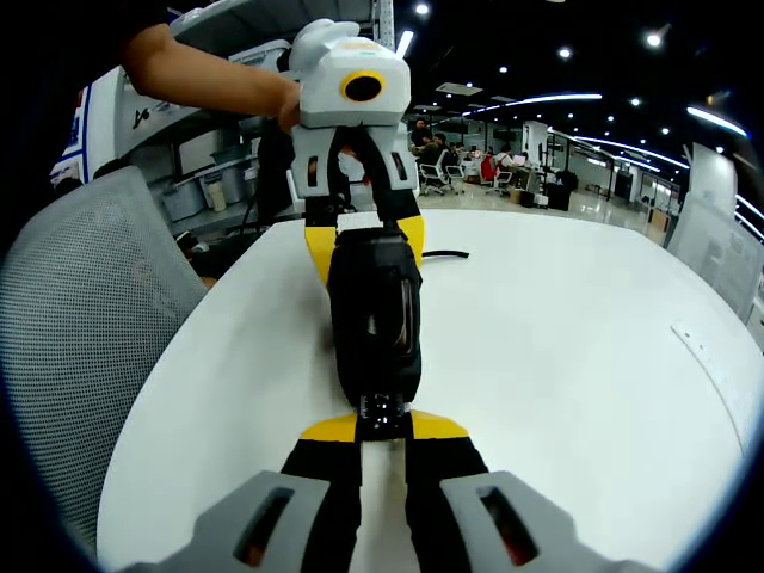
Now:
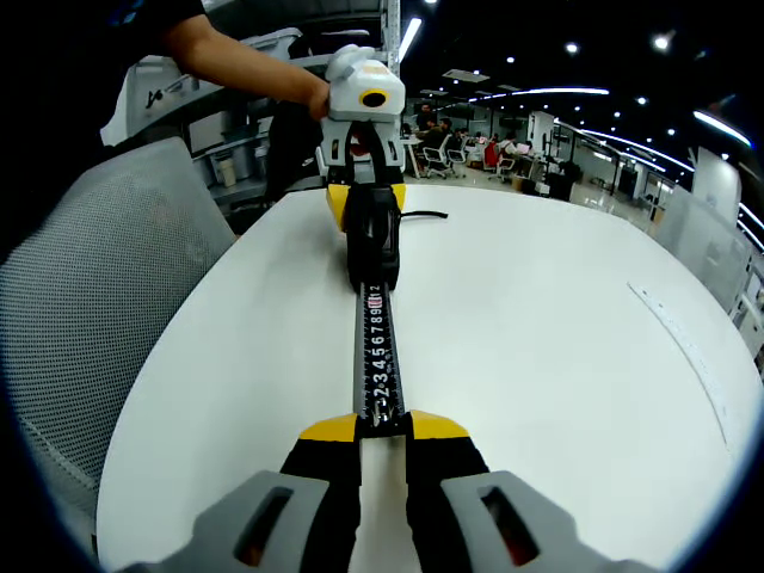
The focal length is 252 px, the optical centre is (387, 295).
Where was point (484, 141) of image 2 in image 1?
[479, 155]
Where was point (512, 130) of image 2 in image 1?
[506, 142]
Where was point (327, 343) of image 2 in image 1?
hidden
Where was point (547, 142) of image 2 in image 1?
[543, 152]
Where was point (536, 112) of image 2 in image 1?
[530, 122]
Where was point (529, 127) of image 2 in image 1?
[523, 137]
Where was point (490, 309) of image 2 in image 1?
[547, 411]
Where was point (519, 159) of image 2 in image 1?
[516, 171]
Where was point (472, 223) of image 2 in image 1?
[497, 261]
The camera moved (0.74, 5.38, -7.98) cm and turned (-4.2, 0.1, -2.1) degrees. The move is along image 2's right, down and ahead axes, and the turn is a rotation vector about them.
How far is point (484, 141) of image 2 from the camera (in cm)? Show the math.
In image 1: (479, 155)
Lens distortion: too large to triangulate
Depth by eye ≈ 419.3 cm
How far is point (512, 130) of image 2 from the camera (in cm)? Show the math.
In image 1: (506, 142)
Lens distortion: too large to triangulate
Depth by eye ≈ 446.8 cm
